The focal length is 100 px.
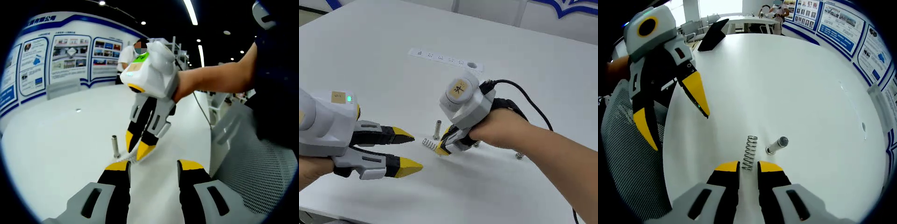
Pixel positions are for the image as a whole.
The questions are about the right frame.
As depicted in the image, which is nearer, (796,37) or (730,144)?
(730,144)

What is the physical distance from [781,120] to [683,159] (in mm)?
187

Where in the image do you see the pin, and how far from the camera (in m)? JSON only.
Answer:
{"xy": [776, 145], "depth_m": 0.099}

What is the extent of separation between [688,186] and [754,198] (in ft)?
0.35

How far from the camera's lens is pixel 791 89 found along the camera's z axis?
0.689 ft

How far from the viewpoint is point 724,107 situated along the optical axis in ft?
0.59

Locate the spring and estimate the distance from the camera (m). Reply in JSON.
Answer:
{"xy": [749, 153], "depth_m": 0.141}

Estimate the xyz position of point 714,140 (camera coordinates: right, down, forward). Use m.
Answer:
(-0.057, 0.040, 0.149)

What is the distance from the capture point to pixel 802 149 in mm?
145

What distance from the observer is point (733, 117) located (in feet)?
0.56

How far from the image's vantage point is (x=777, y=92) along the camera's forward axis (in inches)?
7.99

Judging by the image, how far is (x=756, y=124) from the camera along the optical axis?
6.51 inches

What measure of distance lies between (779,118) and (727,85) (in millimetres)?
132

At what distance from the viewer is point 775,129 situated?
0.16 meters

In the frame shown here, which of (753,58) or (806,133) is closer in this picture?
(806,133)

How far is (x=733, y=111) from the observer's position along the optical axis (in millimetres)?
176

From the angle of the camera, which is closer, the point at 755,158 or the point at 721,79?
the point at 755,158

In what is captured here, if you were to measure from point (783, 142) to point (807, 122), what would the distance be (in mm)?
111

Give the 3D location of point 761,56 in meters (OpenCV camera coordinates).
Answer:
(0.041, -0.192, 0.280)
